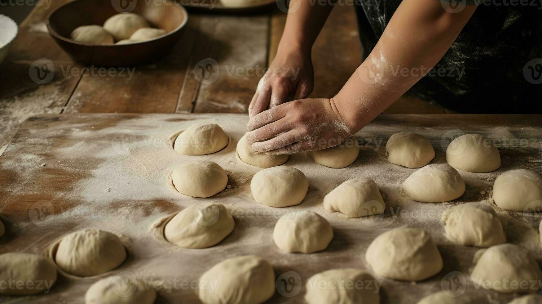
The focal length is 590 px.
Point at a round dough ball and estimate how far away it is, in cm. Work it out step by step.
Location: (404, 255)
Opposite edges: (366, 252), (442, 258)
Apparent size = √((442 − 366)² + (258 − 252)²) = 76 px
Physical size ≈ 10.0 cm
Depth = focal length × physical size ÷ apparent size = 590 × 10.0 ÷ 76 = 77.6 cm
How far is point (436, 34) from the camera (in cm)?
80.2
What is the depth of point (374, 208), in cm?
86.6
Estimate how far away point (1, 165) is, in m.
0.97
